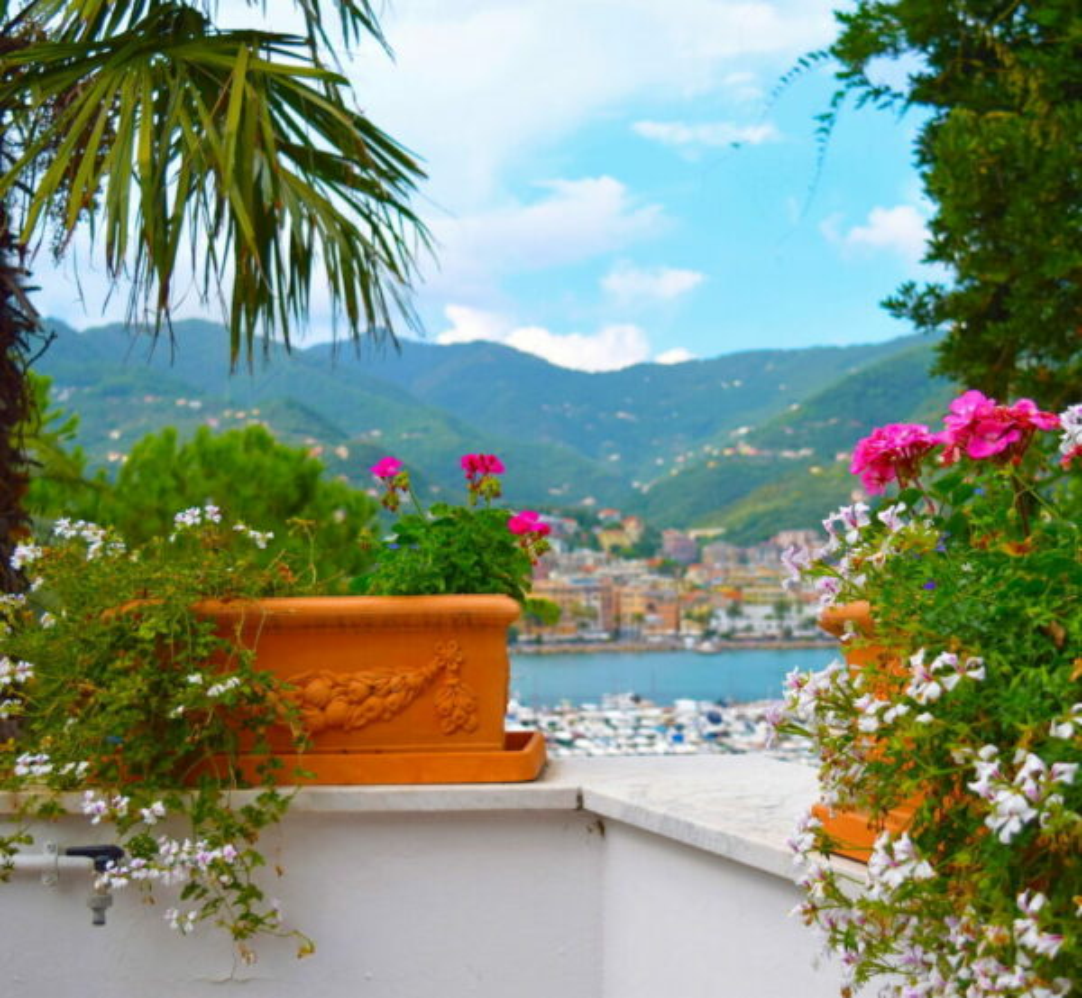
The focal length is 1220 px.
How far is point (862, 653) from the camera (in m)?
1.490
